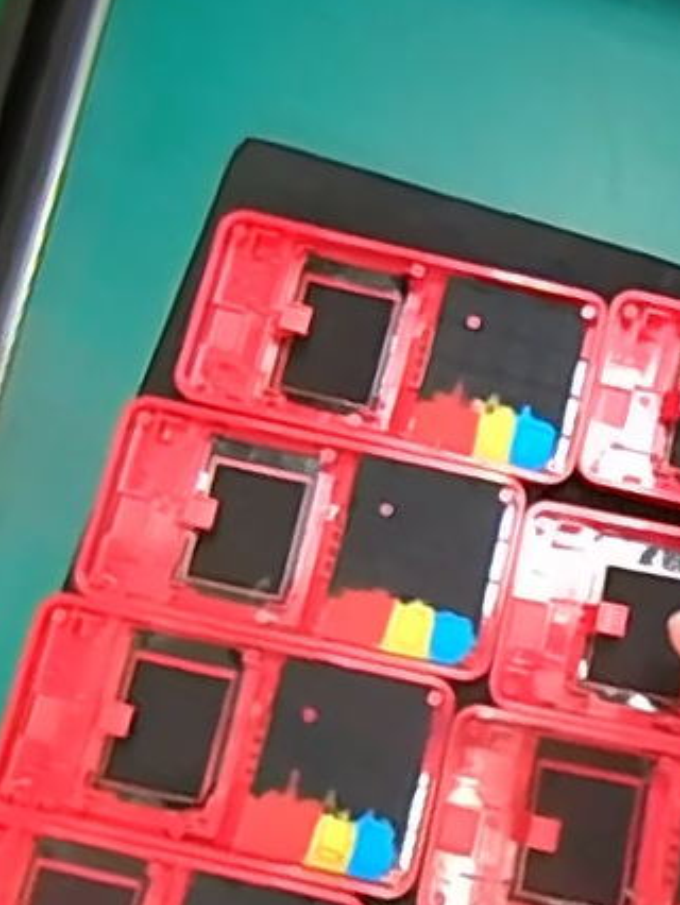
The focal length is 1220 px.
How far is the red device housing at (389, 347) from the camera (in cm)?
38.0
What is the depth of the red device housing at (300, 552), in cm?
36.1
